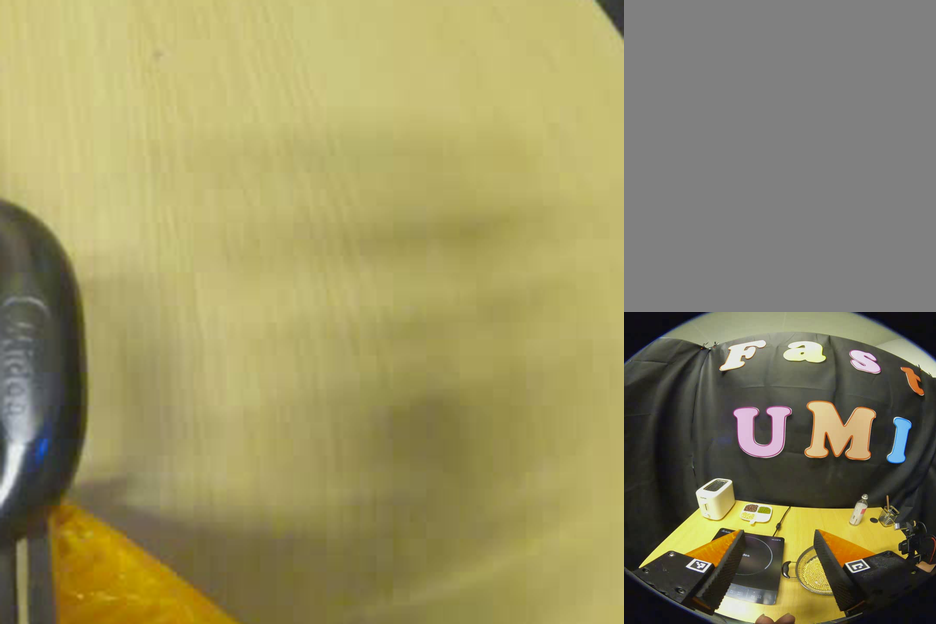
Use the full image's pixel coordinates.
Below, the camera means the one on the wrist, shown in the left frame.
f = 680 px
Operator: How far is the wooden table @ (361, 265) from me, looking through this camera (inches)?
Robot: Its depth is about 9.1 in.
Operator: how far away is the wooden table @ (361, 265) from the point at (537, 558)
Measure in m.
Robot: 0.135 m
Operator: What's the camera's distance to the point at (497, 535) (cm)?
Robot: The camera is 21.3 cm from the point at (497, 535).
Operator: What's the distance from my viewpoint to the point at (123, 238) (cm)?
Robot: It's about 20.9 cm away.
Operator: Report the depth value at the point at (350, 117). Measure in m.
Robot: Estimated at 0.256 m.
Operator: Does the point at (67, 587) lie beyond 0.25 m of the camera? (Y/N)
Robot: N.
